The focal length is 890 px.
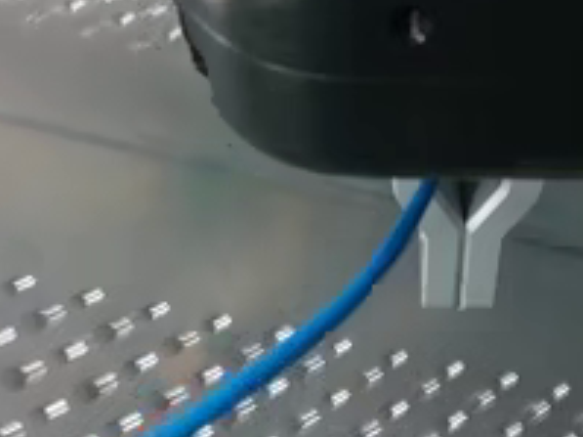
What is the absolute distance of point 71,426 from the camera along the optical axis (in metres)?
0.252

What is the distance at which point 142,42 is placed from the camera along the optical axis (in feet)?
1.217

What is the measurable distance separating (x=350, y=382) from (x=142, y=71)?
0.505 ft

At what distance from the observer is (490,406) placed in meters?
0.289

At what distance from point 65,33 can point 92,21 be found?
1.4cm

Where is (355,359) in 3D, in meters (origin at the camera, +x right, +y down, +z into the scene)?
(0.021, 0.046, 0.289)

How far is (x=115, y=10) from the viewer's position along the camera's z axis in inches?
14.97

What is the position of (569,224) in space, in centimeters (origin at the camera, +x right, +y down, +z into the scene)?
(11.6, 0.2, 36.0)

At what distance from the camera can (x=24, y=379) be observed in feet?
0.845

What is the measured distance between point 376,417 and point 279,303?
51mm

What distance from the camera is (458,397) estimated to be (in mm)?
288

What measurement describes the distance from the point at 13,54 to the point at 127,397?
152mm

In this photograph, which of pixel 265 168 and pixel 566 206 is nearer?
pixel 265 168

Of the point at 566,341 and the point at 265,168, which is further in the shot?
the point at 265,168

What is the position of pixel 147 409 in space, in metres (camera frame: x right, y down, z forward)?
(-0.041, 0.055, 0.261)

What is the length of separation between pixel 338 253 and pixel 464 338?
0.177 feet

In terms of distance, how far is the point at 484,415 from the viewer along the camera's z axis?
0.285 metres

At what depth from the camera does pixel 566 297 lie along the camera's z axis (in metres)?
0.332

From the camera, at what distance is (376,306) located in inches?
12.07

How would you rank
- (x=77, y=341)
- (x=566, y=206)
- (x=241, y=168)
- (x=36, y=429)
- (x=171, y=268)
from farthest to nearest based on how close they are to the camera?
(x=566, y=206) → (x=241, y=168) → (x=171, y=268) → (x=77, y=341) → (x=36, y=429)

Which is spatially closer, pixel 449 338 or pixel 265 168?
pixel 449 338

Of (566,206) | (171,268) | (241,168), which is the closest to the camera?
(171,268)

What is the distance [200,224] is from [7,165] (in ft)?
0.215
